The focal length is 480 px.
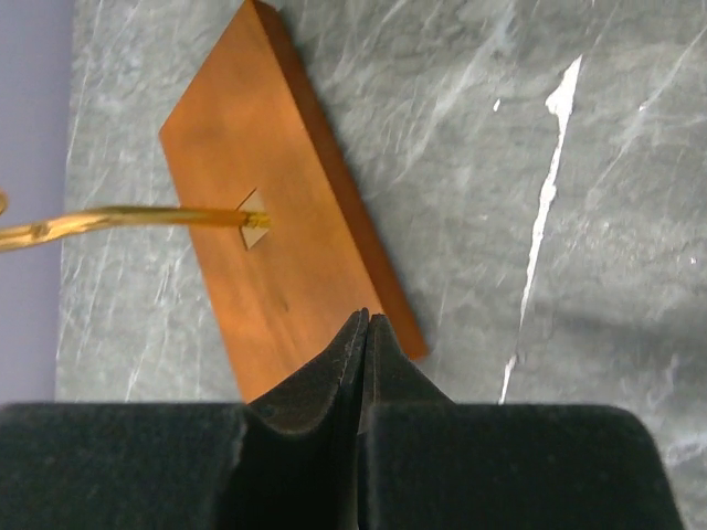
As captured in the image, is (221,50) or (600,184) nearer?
(600,184)

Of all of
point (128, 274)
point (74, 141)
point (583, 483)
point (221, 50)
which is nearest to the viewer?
point (583, 483)

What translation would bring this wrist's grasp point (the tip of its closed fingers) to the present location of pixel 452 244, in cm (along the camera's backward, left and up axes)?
(-5.5, -3.8, 2.7)

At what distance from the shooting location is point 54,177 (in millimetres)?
522

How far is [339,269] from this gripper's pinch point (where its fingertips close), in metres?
0.075

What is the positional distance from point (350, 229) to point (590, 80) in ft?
0.371

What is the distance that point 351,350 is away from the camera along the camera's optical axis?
0.110 metres

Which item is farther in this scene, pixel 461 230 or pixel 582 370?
pixel 461 230

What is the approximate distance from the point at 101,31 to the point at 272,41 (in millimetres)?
281

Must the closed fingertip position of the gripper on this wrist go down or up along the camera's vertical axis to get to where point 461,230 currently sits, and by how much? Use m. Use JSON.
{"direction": "up", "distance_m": 0.033}

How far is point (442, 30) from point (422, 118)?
0.038 meters

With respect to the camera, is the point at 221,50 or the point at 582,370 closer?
the point at 582,370

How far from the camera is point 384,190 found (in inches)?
8.98

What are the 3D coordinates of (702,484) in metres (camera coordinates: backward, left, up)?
(-0.144, -0.111, -0.070)

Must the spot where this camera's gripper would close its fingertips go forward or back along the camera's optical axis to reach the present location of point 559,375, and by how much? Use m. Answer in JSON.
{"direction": "forward", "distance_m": 0.025}

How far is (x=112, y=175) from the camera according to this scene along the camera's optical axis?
0.437 m

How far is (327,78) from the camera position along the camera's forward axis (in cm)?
25.1

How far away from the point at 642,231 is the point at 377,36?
0.150 m

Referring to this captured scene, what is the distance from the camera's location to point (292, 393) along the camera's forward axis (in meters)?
0.085

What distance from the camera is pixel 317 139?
0.776 feet

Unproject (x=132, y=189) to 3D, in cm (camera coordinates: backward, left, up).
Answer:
(-41.1, 18.3, 6.3)

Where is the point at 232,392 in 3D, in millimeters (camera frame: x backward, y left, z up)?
(-321, 79, -84)

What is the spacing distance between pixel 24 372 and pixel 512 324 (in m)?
0.566

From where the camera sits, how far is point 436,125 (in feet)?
0.680

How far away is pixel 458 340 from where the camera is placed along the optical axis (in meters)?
0.203

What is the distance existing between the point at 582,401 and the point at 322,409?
0.430 ft

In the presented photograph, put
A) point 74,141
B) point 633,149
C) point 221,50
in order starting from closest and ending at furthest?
1. point 633,149
2. point 221,50
3. point 74,141
